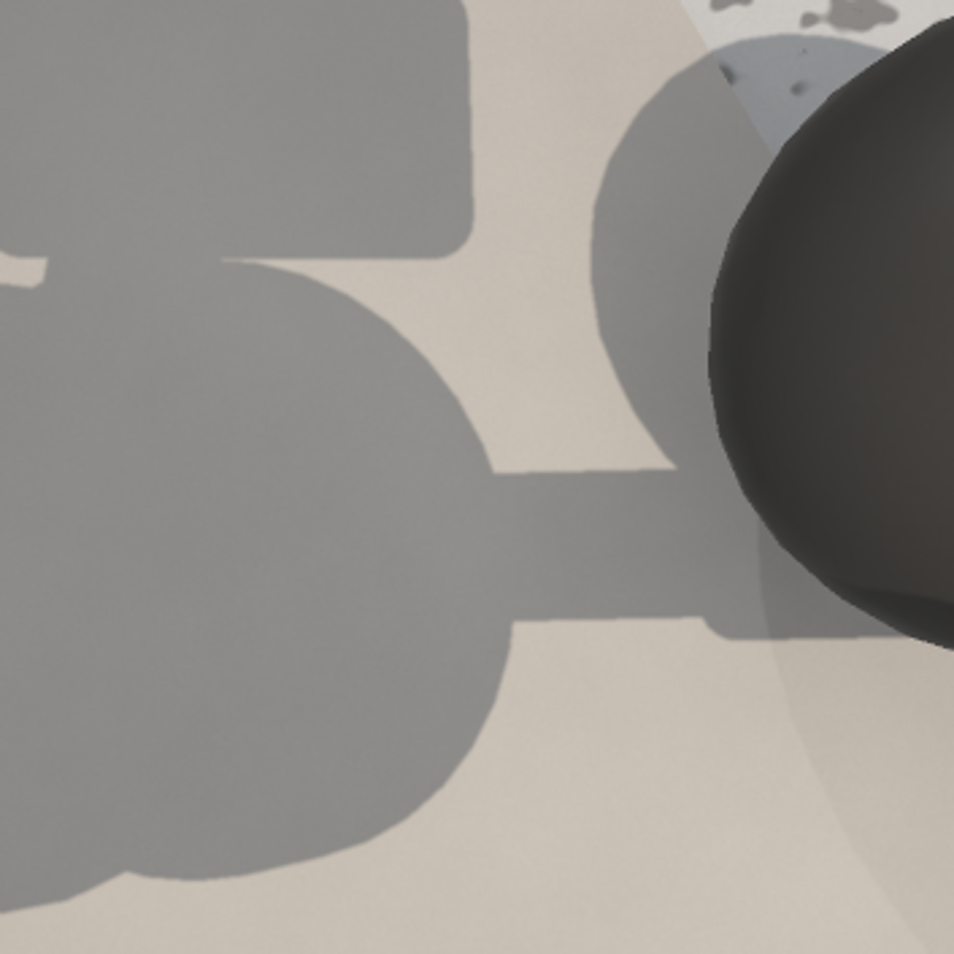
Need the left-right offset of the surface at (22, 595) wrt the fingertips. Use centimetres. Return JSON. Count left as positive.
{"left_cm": 6}

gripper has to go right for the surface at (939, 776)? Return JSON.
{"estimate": true}

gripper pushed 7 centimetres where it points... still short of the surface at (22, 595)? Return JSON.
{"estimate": false}

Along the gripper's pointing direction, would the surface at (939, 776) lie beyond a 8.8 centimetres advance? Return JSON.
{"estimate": false}

